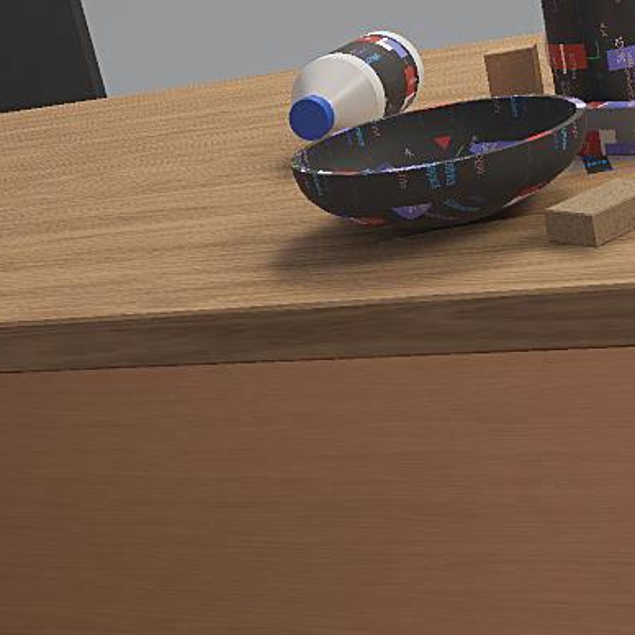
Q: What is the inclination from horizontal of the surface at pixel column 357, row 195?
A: 75 degrees.
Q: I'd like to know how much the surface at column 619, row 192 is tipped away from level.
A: 2 degrees.
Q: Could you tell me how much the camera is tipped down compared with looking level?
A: 19 degrees.
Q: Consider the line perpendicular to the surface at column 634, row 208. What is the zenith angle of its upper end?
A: 90 degrees.
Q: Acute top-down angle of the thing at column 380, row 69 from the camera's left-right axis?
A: 68 degrees.
